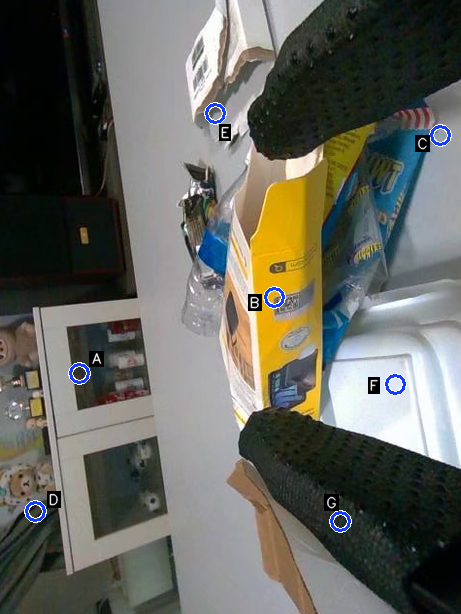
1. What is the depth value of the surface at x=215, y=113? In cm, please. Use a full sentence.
From the look of it, the surface at x=215, y=113 is 34.0 centimeters from the camera.
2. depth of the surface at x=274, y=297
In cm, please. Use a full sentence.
In camera coordinates, the surface at x=274, y=297 has a depth of 14.1 centimeters.
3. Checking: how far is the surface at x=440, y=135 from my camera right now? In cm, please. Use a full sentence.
The z-distance from the camera to the surface at x=440, y=135 is 17.2 centimeters.
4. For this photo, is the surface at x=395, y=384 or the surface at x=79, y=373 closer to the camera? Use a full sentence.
Checking the surface at x=395, y=384 against the surface at x=79, y=373, the one with less depth is the surface at x=395, y=384.
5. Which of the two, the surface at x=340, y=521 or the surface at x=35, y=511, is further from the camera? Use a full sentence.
Between the surface at x=340, y=521 and the surface at x=35, y=511, the one lying at greater depth is the surface at x=35, y=511.
